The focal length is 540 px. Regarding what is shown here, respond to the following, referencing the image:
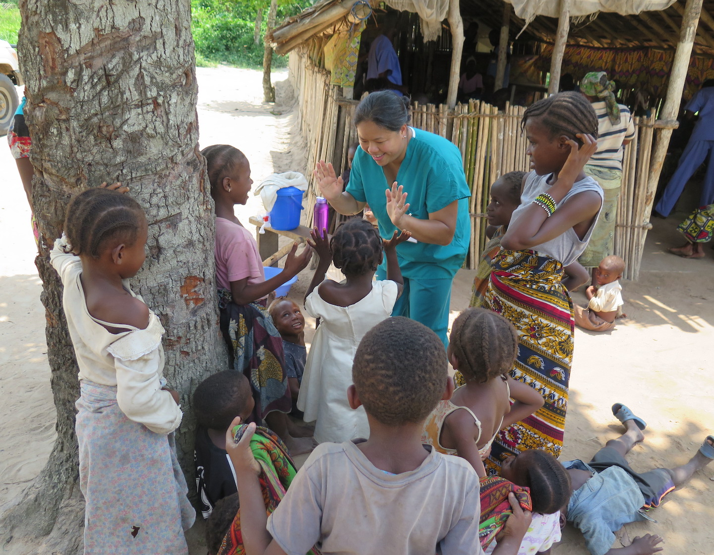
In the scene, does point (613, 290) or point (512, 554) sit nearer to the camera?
point (512, 554)

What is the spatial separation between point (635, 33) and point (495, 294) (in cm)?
775

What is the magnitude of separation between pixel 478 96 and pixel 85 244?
8.75 metres

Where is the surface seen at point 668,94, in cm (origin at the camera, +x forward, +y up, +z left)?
(579, 197, -336)

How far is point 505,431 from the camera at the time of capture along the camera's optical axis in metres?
2.65

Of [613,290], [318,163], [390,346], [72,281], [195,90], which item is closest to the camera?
[390,346]

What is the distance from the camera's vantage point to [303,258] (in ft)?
8.16

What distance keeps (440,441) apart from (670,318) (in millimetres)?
4295

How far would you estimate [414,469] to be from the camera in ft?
4.50

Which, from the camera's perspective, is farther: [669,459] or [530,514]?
[669,459]

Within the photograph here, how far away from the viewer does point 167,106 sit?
1.98 metres

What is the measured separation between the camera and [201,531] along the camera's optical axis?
91.4 inches

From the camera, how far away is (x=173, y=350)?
224 centimetres

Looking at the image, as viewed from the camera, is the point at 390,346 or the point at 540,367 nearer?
the point at 390,346

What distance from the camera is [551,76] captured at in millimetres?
5793

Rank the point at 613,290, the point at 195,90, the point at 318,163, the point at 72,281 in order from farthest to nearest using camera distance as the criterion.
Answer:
the point at 613,290 > the point at 318,163 > the point at 195,90 > the point at 72,281

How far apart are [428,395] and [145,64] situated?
149 centimetres

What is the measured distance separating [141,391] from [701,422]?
11.7 ft

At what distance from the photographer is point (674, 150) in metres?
8.63

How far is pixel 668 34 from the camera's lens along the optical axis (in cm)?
720

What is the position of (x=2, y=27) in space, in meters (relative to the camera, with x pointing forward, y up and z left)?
(20.34, 9.47, 13.43)

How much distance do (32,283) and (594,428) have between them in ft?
16.5

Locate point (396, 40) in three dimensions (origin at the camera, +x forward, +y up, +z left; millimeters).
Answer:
(9836, 4343, -731)
